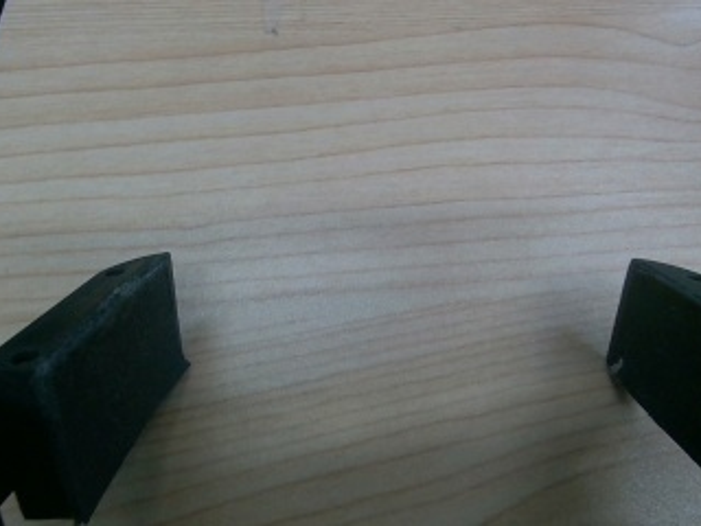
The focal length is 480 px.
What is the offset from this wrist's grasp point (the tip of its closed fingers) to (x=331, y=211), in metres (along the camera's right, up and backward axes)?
(-0.014, 0.020, -0.002)

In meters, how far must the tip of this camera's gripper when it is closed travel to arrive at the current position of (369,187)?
0.027

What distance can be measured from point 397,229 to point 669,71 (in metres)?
0.096

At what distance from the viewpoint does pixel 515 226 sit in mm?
114

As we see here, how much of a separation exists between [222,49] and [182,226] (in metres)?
0.059

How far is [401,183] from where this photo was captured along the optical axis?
0.390 feet

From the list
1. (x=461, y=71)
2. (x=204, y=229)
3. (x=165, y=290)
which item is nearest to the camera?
(x=165, y=290)

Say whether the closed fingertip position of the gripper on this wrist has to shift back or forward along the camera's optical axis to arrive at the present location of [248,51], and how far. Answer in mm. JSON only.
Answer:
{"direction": "forward", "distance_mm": 24}

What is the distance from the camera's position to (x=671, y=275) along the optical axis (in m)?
0.078

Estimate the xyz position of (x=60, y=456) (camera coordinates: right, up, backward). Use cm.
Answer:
(-3.7, -2.5, -6.0)

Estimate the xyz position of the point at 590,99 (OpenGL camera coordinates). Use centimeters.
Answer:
(6.6, 4.5, -13.1)

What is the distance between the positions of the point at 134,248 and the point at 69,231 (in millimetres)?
17

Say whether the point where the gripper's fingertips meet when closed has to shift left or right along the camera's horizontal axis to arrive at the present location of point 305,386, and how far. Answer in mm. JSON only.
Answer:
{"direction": "left", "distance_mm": 19}

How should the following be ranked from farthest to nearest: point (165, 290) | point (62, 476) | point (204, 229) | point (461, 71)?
point (461, 71), point (204, 229), point (165, 290), point (62, 476)

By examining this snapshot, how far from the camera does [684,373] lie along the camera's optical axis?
0.073 metres

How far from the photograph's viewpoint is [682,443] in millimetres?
75

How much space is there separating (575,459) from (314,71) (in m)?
0.115

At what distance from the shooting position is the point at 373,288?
10.7cm

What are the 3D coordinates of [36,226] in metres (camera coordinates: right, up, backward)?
(-0.075, 0.009, -0.113)

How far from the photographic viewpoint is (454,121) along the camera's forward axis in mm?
127

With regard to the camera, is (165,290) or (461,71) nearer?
(165,290)

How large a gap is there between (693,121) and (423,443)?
4.45 inches

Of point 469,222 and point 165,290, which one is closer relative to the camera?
point 165,290

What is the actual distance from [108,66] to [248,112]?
4.5 cm

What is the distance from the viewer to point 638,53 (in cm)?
13.9

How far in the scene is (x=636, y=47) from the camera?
14.0cm

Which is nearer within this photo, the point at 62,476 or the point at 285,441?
the point at 62,476
